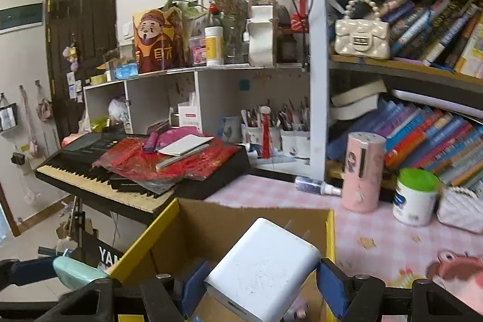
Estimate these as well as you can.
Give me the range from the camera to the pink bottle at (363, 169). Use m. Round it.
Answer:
about 0.53 m
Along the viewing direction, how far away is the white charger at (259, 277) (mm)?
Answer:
about 122 mm
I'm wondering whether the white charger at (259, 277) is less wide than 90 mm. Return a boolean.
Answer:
true
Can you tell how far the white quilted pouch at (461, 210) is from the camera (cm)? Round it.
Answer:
about 48 cm
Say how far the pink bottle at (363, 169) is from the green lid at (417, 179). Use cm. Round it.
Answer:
about 12 cm
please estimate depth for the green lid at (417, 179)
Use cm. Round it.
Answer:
about 50 cm
